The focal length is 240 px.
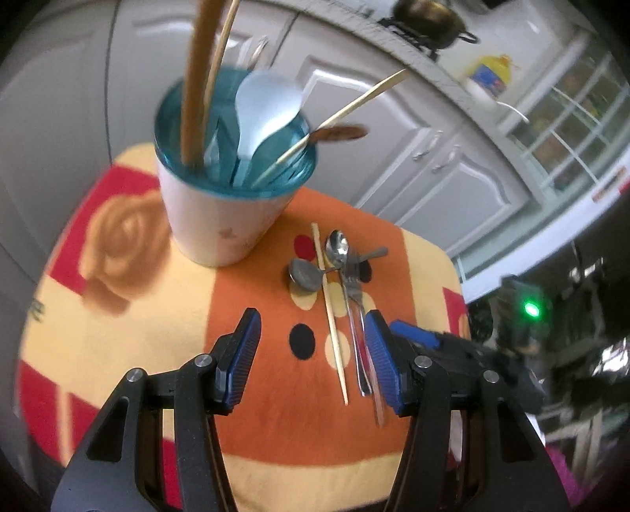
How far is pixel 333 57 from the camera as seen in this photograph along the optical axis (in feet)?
1.18

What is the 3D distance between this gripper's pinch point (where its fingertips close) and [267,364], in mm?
95

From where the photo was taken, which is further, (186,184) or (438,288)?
(438,288)

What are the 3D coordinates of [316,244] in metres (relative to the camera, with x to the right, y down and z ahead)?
(0.005, -0.015, 0.283)

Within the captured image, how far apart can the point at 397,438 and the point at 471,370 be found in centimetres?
13.1

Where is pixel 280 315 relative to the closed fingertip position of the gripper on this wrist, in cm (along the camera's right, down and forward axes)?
(-2.9, 2.0, 9.3)

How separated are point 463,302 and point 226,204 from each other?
42.7 centimetres

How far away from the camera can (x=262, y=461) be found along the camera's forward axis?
145 millimetres

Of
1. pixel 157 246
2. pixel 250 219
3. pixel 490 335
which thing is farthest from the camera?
pixel 490 335

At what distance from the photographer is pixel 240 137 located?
0.590ft

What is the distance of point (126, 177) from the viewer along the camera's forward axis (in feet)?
0.69

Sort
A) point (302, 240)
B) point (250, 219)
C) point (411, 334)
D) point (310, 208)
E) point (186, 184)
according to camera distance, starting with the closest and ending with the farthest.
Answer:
point (186, 184)
point (250, 219)
point (411, 334)
point (302, 240)
point (310, 208)

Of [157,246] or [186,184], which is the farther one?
[157,246]

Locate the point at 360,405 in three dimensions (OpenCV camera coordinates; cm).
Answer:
(4.9, 14.9, 20.9)

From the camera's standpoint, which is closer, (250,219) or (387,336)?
(387,336)

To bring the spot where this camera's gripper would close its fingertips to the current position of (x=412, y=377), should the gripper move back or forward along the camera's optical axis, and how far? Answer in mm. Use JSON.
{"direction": "back", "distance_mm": 59}

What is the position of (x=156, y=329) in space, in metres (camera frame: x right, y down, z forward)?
(-0.129, 0.059, 0.165)

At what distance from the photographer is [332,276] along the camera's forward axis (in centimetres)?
27.3

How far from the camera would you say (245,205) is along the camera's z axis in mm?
135

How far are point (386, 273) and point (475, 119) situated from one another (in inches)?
17.66

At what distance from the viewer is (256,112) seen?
0.17 metres

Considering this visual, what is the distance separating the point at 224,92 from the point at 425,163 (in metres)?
0.56

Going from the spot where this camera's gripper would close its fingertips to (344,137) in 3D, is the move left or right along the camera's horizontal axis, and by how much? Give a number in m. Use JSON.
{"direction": "right", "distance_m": 0.023}

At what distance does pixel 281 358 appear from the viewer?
20.3 cm

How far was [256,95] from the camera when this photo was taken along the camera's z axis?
6.40 inches

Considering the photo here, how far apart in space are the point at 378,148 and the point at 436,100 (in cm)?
19.4

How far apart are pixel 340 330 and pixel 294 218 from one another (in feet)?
0.47
